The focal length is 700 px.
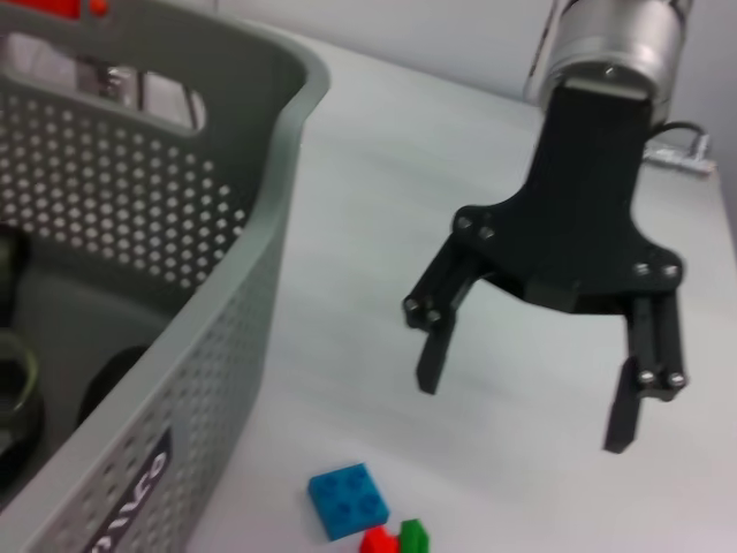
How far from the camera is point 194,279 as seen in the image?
1.301 feet

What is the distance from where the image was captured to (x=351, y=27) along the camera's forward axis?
32.36 inches

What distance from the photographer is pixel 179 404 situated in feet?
0.776

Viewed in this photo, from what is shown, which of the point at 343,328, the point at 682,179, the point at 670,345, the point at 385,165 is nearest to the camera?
the point at 670,345

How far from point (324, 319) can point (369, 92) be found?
36.7 cm

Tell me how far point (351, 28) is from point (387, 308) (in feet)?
1.535

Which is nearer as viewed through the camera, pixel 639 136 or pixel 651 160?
pixel 639 136

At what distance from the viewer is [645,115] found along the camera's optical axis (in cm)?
30.8

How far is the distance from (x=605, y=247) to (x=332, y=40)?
0.625 metres

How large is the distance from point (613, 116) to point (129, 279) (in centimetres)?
27.6

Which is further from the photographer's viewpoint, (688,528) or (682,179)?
(682,179)

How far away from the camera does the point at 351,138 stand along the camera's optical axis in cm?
65.8

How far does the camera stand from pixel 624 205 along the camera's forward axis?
11.64 inches

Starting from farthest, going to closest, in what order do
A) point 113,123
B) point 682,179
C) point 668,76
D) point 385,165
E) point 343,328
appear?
1. point 682,179
2. point 385,165
3. point 343,328
4. point 113,123
5. point 668,76

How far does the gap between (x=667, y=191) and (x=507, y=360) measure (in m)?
0.342

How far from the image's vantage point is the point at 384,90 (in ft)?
2.482

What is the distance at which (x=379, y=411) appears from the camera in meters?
0.403

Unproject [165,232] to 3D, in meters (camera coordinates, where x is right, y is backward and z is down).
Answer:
(-0.108, -0.387, -0.027)

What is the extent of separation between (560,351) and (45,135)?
34.2cm

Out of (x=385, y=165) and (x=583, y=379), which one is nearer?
(x=583, y=379)

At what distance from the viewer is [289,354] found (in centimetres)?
42.5

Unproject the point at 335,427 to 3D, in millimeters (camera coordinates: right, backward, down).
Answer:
(-14, -388, 81)

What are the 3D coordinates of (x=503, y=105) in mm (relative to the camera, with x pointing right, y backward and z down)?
(159, -783, -195)
